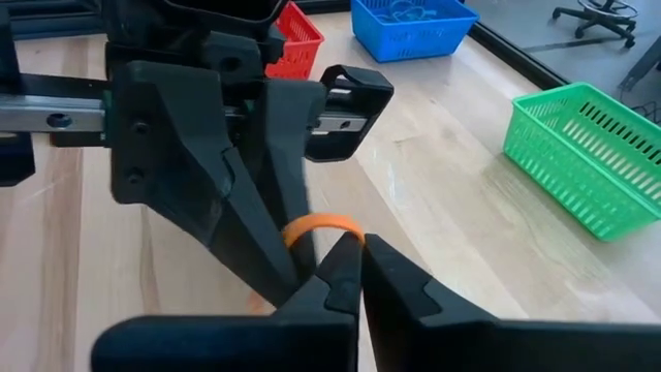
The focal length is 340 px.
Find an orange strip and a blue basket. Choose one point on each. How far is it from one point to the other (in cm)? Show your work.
Orange strip: pixel (313, 221), depth ≈ 10.9 cm
Blue basket: pixel (400, 37), depth ≈ 42.7 cm
Gap in the image plane ≈ 22.3 cm
Depth gap = 42.7 - 10.9 = 31.8 cm
Total distance = √(gap in the image plane² + depth gap²) = √(22.3² + 31.8²) = 38.8 cm
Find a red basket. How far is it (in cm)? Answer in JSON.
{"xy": [292, 67], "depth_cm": 37.6}
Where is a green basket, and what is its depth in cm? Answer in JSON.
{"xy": [570, 155], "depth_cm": 27.9}
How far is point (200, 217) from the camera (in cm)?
11.2
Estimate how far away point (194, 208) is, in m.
0.113
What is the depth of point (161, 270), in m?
0.235
